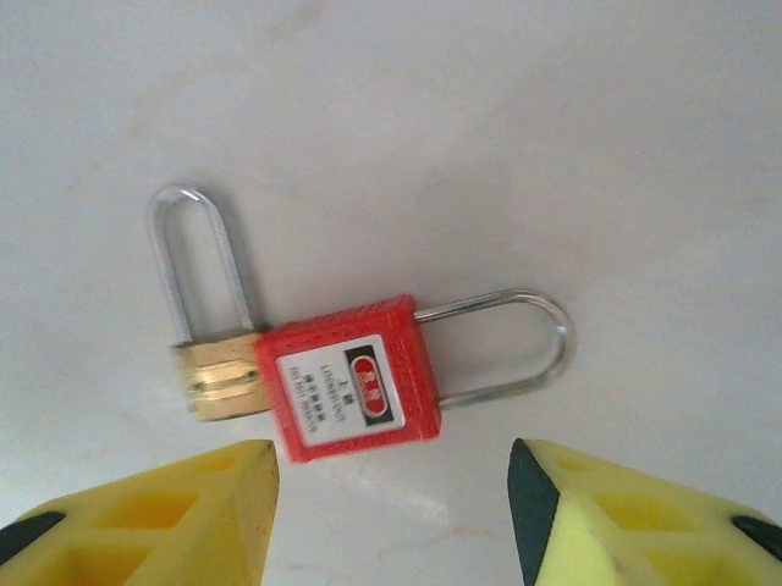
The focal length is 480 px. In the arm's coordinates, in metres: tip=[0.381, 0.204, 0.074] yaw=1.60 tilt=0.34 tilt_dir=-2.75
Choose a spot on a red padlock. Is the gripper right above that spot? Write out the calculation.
Red padlock: pixel (348, 379)
Where the gripper would land: (411, 397)
Gap right in the image: about -0.017 m
Gap up in the image: about 0.004 m
Image right, in the arm's axes = (cos(yaw), sin(yaw)) = (cos(1.60), sin(1.60)) = (-0.029, 1.000)
Image up, in the arm's axes = (-sin(yaw), cos(yaw)) = (-1.000, -0.029)
Move = gap right * image right + gap up * image up = -0.017 * (-0.029, 1.000) + 0.004 * (-1.000, -0.029) = (-0.004, -0.017) m
Goal = tip + move = (0.381, 0.204) + (-0.004, -0.017) = (0.377, 0.187) m
Distance to move = sqrt((-0.004)^2 + (-0.017)^2) = 0.017 m
Lined up (within 0.02 m)? 0.017 < 0.02, so yes
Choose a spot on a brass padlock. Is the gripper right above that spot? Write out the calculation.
Brass padlock: pixel (224, 385)
Where the gripper would land: (411, 397)
Gap right in the image: about -0.057 m
Gap up in the image: about -0.003 m
Image right, in the arm's axes = (cos(yaw), sin(yaw)) = (cos(1.60), sin(1.60)) = (-0.029, 1.000)
Image up, in the arm's axes = (-sin(yaw), cos(yaw)) = (-1.000, -0.029)
Move = gap right * image right + gap up * image up = -0.057 * (-0.029, 1.000) + (-0.003) * (-1.000, -0.029) = (0.005, -0.057) m
Goal = tip + move = (0.381, 0.204) + (0.005, -0.057) = (0.386, 0.147) m
Distance to move = sqrt(0.005^2 + (-0.057)^2) = 0.057 m
Lined up (within 0.02 m)? 0.057 >= 0.02, so no
